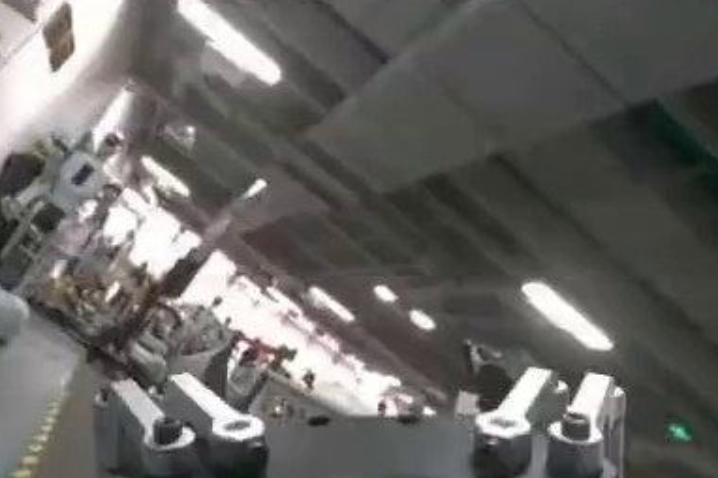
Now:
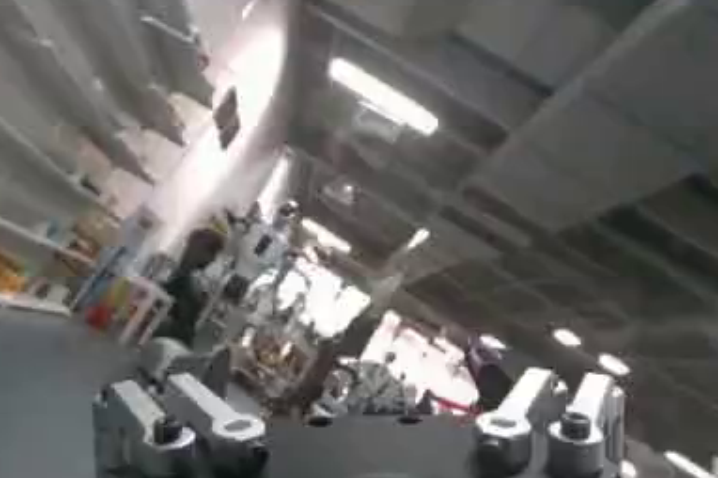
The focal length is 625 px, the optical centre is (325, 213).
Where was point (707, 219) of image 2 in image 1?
[507, 195]
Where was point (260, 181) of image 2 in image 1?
[96, 110]
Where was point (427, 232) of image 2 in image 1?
[265, 182]
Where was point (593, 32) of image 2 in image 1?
[429, 9]
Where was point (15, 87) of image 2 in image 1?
out of view
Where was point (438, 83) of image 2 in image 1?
[286, 35]
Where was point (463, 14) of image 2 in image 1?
out of view
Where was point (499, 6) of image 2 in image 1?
out of view
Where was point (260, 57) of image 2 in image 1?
out of view
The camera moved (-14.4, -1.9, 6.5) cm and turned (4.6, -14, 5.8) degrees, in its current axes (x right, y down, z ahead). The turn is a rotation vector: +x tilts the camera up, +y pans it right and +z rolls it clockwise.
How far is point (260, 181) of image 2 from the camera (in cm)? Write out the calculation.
Match in image 1: (96, 110)
Lens distortion: small
Without the rotation = (96, 110) rotated by (-4.6, 14, -5.8) degrees = (253, 180)
Shift in x = 253 - 260 = -7 px, too small to triangulate
Depth: about 851.4 cm
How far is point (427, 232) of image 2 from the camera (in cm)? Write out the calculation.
Match in image 1: (265, 182)
Lens distortion: small
Without the rotation = (265, 182) rotated by (-4.6, 14, -5.8) degrees = (418, 231)
Shift in x = 418 - 427 = -9 px, too small to triangulate
Depth: about 875.0 cm
